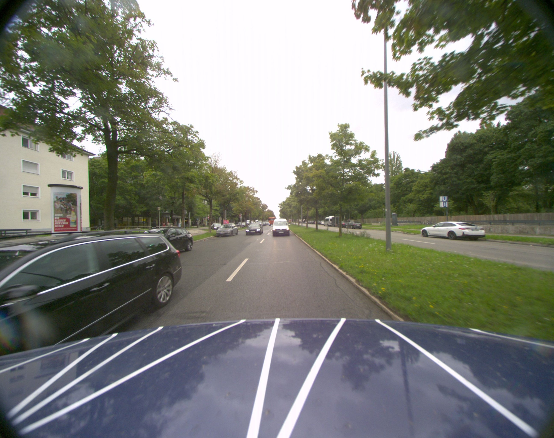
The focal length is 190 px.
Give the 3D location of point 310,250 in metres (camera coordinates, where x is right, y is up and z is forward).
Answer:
(1.73, -1.55, 10.37)

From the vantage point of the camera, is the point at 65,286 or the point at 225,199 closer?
the point at 65,286

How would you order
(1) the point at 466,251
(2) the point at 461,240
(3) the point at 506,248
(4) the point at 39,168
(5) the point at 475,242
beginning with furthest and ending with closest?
(4) the point at 39,168
(2) the point at 461,240
(5) the point at 475,242
(3) the point at 506,248
(1) the point at 466,251

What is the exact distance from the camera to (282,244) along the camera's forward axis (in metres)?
13.7

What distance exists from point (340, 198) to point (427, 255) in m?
5.99

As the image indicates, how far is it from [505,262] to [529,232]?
13.4m

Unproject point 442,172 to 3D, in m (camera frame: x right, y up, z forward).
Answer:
(35.79, 10.55, 42.42)

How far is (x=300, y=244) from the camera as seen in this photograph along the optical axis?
12.9 metres

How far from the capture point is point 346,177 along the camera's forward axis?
13.5 metres

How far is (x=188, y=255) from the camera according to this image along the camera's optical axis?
1046 centimetres

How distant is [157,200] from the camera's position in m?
39.2

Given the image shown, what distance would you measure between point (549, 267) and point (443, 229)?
1099 cm

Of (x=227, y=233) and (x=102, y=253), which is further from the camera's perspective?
(x=227, y=233)

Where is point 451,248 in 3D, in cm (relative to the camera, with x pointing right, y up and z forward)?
(976, -151, 1094)

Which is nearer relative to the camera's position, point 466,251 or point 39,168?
point 466,251

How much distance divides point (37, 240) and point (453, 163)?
193 feet

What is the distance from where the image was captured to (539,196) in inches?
1300

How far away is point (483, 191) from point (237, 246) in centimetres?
4661

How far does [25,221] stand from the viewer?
75.1ft

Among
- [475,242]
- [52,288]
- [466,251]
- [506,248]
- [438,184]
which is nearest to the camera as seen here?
[52,288]

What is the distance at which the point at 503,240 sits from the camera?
1379 centimetres

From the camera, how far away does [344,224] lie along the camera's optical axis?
139 feet

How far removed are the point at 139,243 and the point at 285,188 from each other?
27.8 m
